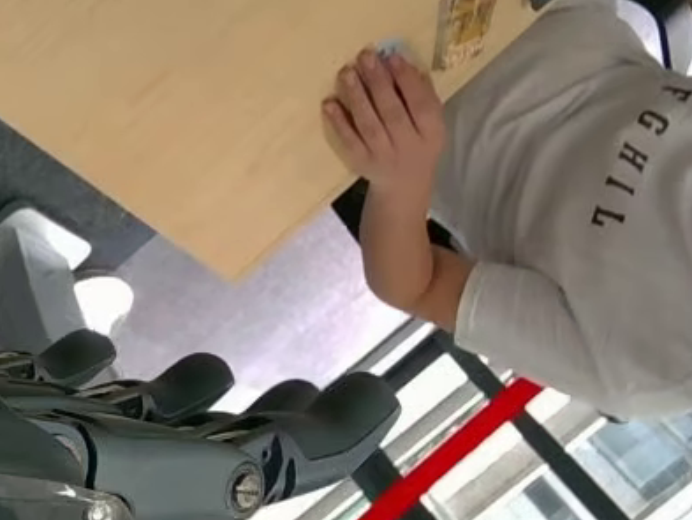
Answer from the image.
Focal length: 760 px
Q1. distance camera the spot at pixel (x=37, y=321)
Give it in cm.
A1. About 140.7 cm.

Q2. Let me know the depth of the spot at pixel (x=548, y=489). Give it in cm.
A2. About 365.9 cm.

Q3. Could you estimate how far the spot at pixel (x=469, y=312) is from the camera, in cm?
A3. About 95.9 cm.

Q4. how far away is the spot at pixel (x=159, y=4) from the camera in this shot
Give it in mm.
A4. About 453 mm.

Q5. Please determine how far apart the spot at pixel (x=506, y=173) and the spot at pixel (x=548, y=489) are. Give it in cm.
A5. About 294.8 cm.

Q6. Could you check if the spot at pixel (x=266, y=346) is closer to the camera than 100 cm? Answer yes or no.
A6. No.

